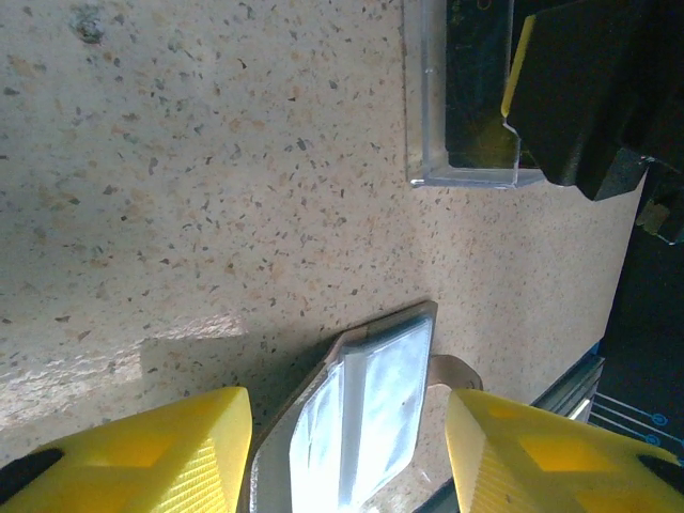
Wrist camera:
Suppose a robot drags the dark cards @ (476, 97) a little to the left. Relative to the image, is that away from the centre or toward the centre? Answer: toward the centre
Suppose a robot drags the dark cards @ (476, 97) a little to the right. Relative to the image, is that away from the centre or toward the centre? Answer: away from the centre
